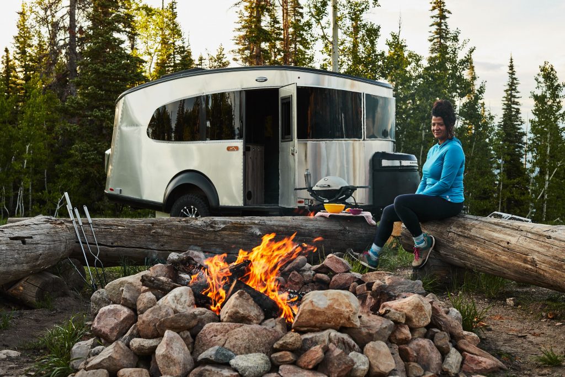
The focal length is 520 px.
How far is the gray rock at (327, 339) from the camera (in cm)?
325.0
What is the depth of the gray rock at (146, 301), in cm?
366.8
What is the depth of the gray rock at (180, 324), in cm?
332.0
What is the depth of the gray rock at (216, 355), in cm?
312.3
